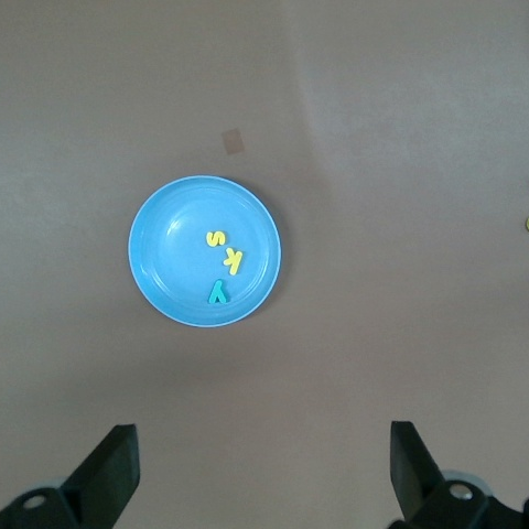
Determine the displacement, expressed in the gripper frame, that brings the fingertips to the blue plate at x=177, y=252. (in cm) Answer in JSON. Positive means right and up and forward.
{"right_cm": -14.5, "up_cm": 4.8, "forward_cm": 41.4}
